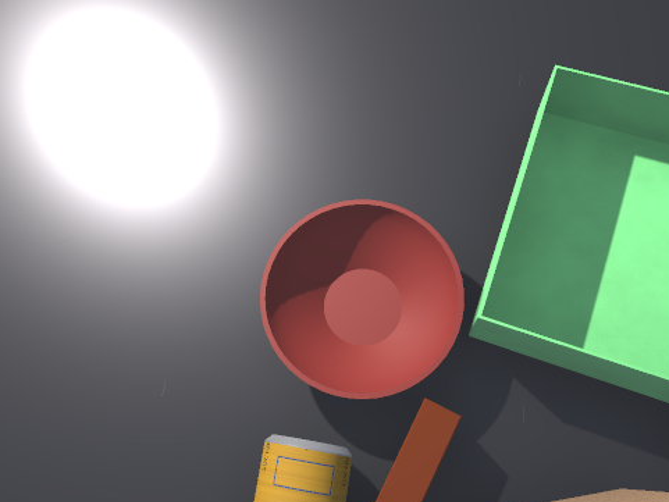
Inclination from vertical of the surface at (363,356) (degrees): 52
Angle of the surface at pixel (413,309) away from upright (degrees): 52
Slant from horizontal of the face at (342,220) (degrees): 51
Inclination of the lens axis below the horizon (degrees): 73
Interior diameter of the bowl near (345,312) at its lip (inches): 5
